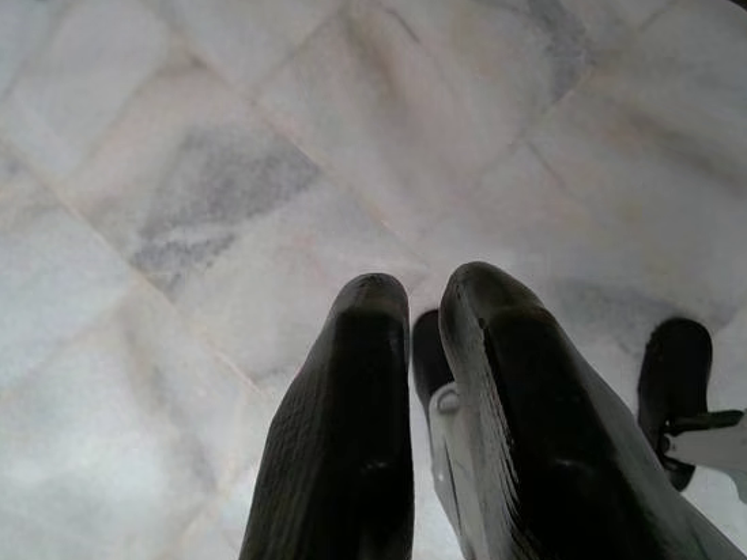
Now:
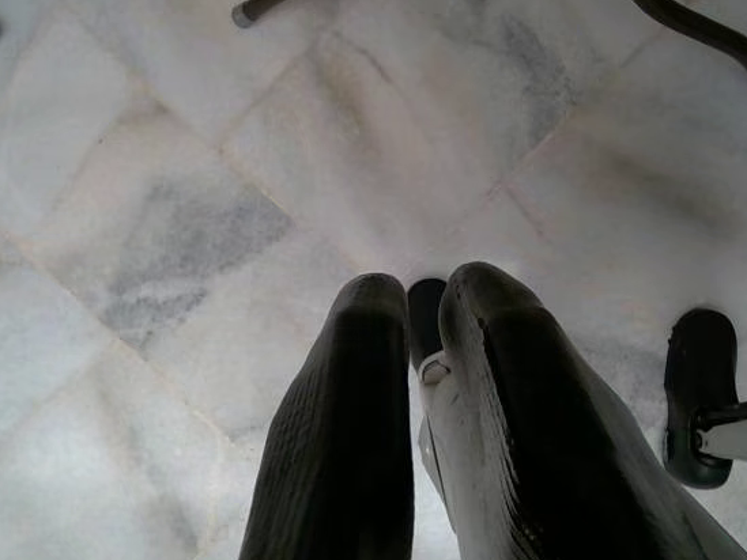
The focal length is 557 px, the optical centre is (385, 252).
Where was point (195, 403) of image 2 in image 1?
[219, 345]
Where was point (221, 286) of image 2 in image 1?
[249, 231]
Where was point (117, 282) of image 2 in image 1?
[148, 226]
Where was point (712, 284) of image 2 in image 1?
[728, 238]
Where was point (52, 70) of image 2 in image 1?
[95, 25]
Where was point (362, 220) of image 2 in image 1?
[388, 171]
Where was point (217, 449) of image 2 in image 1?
[239, 391]
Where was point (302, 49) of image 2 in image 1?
[334, 9]
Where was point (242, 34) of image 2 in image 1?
out of view
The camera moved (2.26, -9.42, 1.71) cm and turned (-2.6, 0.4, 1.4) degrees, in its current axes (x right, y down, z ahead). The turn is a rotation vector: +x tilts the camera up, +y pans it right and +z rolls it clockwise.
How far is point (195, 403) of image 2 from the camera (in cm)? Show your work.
Same point in image 1: (219, 345)
Lens distortion: small
With the camera's turn undone = (219, 345) rotated by (2.6, -0.4, -1.4) degrees = (218, 323)
Shift in y = 323 - 403 = -80 px
Pixels from centre = 323 - 252 = 71 px
Depth = (focal length × move down - pixels from centre × move ahead) / shift = (557 × (-9.42) - 71 × 1.71) / (-80) = (-5246.94 - 121.41) / (-80) = -5368.35 / (-80) = 67.1 cm
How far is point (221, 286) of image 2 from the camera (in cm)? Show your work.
Same point in image 1: (249, 231)
Lens distortion: small
With the camera's turn undone = (249, 231) rotated by (2.6, -0.4, -1.4) degrees = (244, 209)
Shift in y = 209 - 286 = -77 px
Pixels from centre = 209 - 252 = -43 px
Depth = (focal length × move down - pixels from centre × move ahead) / shift = (557 × (-9.42) - (-43) × 1.71) / (-77) = (-5246.94 - (-73.53)) / (-77) = -5173.41 / (-77) = 67.2 cm
